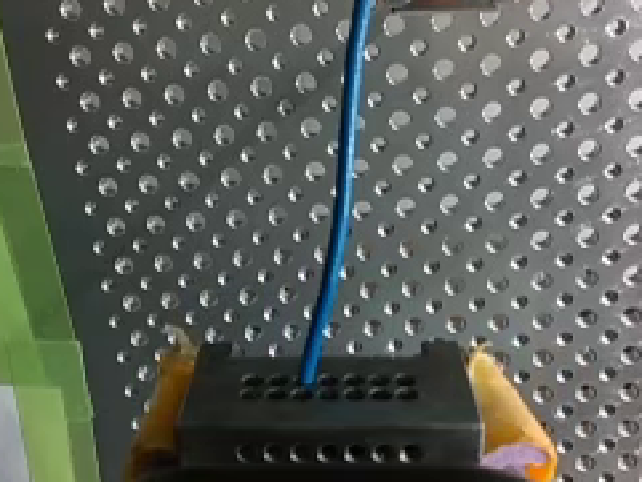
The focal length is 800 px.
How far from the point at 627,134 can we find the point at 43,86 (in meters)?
0.26

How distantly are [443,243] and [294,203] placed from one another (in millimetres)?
72

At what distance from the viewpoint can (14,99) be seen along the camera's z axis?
371 millimetres

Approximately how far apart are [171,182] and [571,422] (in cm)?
22.8

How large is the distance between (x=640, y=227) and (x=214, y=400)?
0.29 m

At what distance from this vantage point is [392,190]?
0.37 meters

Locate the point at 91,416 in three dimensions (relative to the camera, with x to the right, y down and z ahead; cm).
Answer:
(-12.2, 9.4, 42.5)

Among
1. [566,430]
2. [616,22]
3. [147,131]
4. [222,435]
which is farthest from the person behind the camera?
[566,430]

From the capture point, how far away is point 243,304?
393 mm

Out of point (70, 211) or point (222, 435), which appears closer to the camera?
point (222, 435)

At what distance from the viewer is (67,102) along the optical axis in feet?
1.21

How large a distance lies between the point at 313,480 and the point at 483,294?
299 mm

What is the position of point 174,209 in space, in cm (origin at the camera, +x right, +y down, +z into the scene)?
(-7.0, -1.5, 38.1)

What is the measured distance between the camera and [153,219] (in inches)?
15.21

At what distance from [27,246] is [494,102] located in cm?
23.2

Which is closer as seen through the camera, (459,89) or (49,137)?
(459,89)

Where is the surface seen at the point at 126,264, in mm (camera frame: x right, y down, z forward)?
(-96, 12, 395)

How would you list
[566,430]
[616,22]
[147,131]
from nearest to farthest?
[616,22] → [147,131] → [566,430]

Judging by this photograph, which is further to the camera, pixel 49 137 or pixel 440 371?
pixel 49 137

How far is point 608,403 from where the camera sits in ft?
1.28

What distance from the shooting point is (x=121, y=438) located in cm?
42.7

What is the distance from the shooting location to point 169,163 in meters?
0.38

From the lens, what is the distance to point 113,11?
1.163ft
